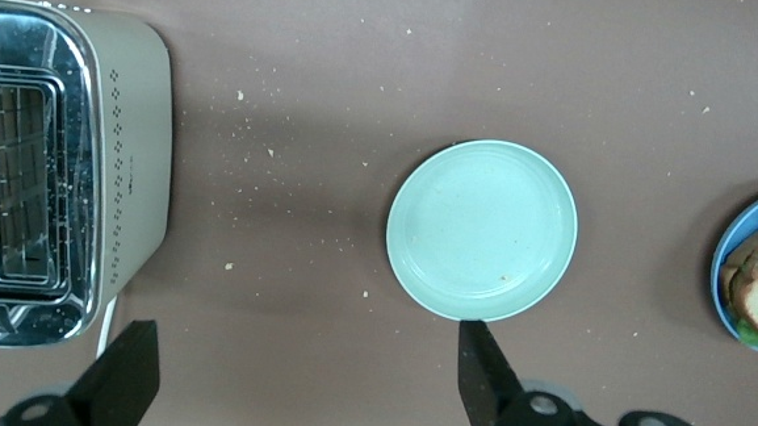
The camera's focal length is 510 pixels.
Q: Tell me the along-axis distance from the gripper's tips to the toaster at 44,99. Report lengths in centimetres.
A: 17.7 cm.
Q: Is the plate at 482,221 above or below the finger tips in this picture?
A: Above.
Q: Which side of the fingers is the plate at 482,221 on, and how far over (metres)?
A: Right: 0.160 m.
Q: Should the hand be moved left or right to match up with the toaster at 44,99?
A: Left.
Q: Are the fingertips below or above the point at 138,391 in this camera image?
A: Above.
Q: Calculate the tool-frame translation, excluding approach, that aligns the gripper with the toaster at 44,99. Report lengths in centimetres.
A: Left: 18.7 cm / up: 7.3 cm.
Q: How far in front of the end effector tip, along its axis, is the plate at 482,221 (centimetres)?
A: 37.4 cm.
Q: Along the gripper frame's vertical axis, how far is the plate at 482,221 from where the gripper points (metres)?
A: Down: 0.059 m.
